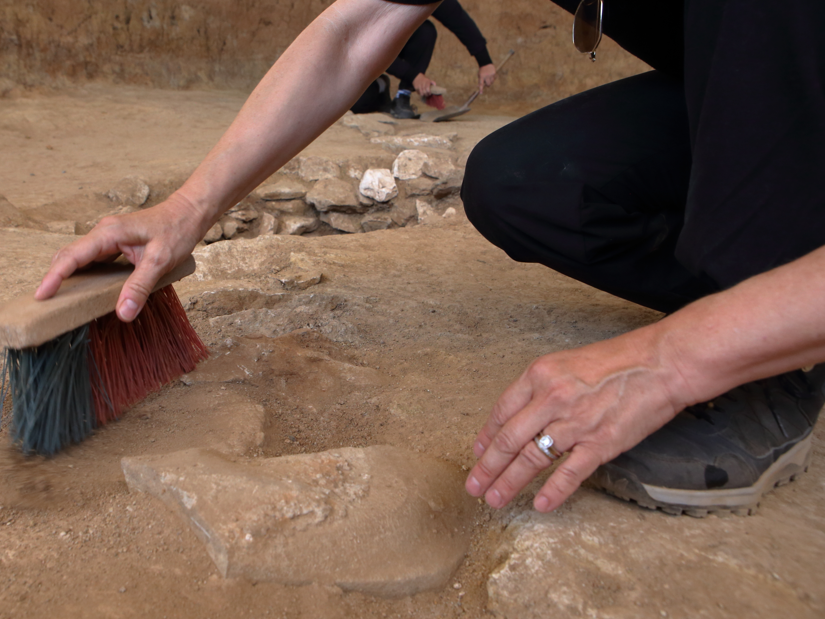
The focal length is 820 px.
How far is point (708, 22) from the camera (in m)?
0.714
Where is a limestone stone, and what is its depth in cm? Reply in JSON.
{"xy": [319, 516], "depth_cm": 68.8}
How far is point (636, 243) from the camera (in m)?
0.959
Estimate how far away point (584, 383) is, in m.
0.651
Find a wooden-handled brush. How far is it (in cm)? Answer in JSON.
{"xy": [86, 352], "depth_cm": 83.5}
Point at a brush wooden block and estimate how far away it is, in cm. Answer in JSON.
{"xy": [63, 306], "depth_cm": 76.7}
